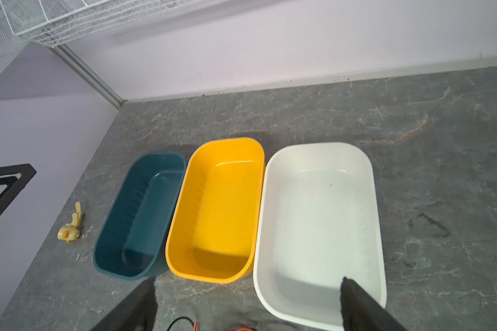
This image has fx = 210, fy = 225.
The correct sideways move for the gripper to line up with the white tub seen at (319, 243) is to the right.
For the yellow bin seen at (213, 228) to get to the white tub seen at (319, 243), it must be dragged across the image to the right.
